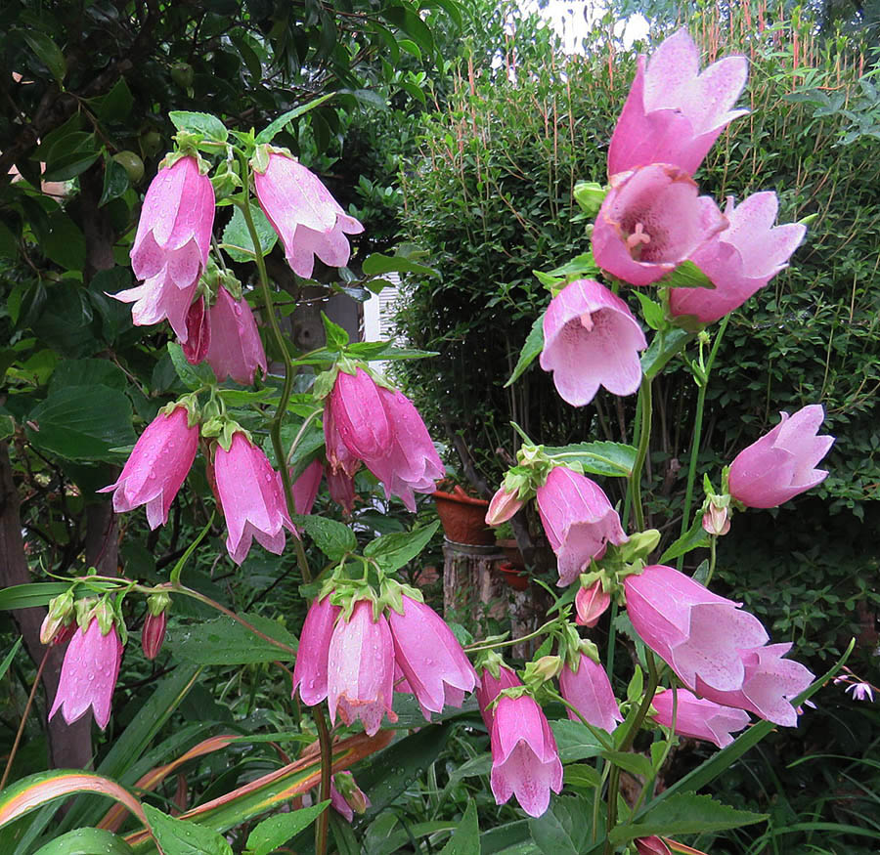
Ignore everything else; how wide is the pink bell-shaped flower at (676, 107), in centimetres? 4.4 centimetres or so.
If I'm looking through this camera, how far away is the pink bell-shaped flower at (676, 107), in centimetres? 45.7 centimetres.
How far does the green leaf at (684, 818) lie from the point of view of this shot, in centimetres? I'd say 53.0 centimetres.
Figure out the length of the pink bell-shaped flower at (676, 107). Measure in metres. About 0.069 metres.
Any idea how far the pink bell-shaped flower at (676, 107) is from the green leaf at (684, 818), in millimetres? Approximately 337 millimetres.
